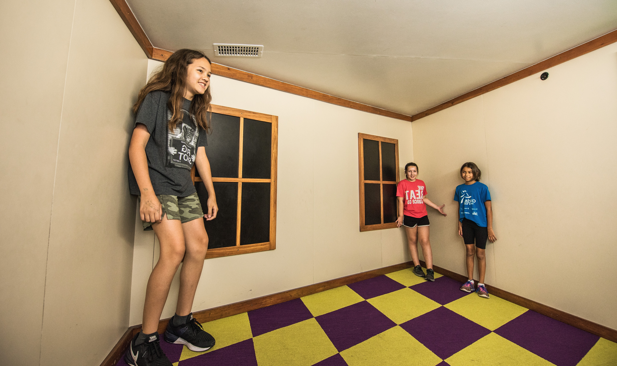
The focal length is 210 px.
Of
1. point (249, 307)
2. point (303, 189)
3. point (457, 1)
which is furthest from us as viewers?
point (303, 189)

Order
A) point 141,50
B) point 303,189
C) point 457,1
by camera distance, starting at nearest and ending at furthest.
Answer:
1. point 457,1
2. point 141,50
3. point 303,189

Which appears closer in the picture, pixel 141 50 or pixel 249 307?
pixel 141 50

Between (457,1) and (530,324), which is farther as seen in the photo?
(530,324)

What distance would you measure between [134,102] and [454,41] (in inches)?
97.8

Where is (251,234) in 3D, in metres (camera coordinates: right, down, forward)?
(-0.54, 0.48, 2.02)

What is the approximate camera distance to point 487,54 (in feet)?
6.22

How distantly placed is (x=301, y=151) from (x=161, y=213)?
1.44 meters

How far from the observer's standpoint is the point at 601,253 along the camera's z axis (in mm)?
1660

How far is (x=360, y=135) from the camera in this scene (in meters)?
2.79

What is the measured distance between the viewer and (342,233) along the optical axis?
2.54 m

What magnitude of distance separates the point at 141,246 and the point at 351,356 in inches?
66.4

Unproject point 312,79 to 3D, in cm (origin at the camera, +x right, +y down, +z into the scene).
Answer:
(4, -109, 227)

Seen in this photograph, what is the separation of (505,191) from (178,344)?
10.5 feet

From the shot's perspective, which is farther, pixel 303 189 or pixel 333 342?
pixel 303 189

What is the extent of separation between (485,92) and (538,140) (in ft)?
2.49

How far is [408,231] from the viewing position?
287cm

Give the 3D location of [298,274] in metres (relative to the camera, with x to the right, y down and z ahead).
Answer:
(-0.10, 0.95, 2.21)

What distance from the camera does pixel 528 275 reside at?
6.71 feet

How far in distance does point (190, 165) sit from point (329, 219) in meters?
1.54

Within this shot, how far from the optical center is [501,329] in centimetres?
169

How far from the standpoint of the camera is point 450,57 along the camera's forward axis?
75.8 inches

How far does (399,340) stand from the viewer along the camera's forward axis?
154cm
